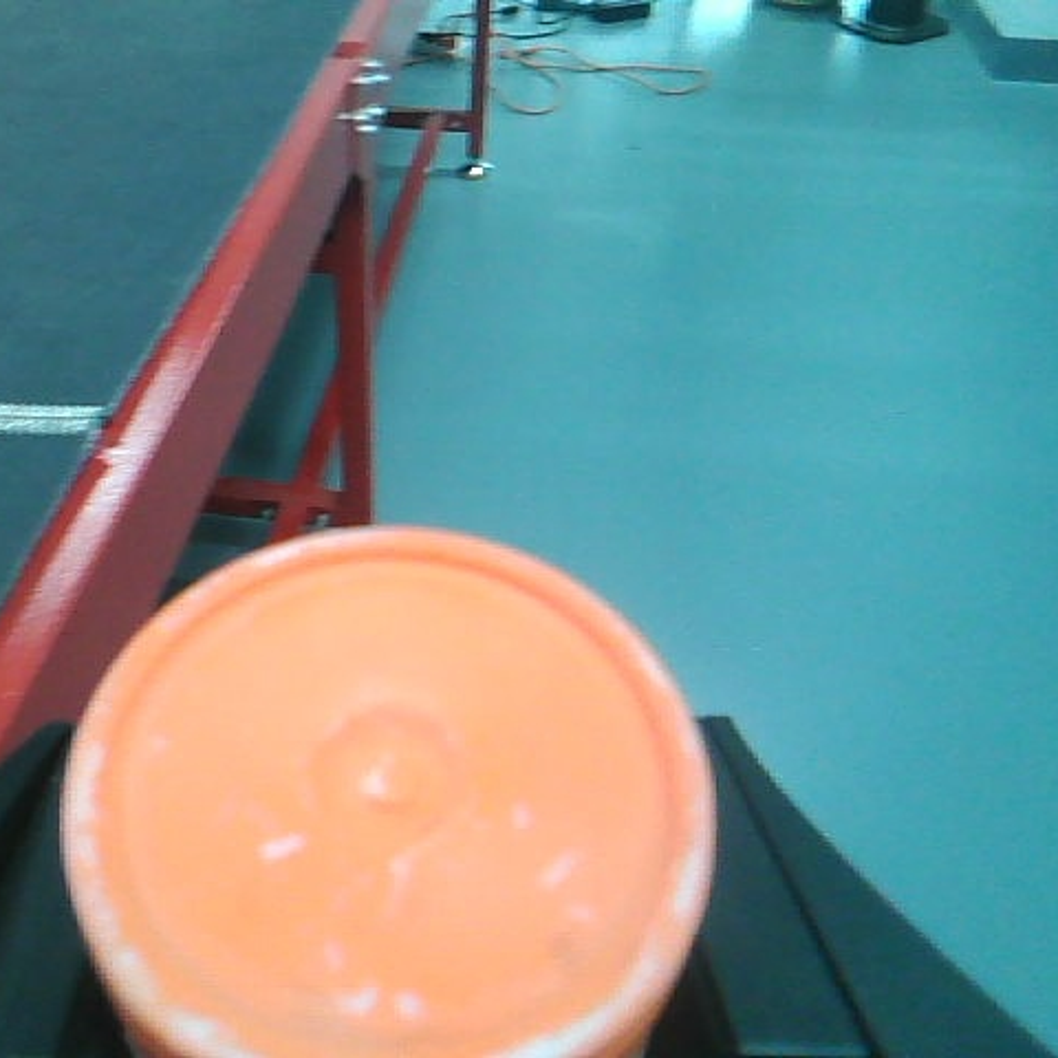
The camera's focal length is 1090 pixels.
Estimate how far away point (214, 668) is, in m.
0.102
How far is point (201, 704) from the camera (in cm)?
10.0
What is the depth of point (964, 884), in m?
1.242
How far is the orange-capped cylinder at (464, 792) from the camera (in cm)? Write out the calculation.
Real span ≈ 5.4 cm
Endpoints: (65, 792), (710, 792)
Span in the image = 710 - 65 = 645 px
Distance = focal length × real span / span in the image = 1090 × 5.4 / 645 = 9.1 cm
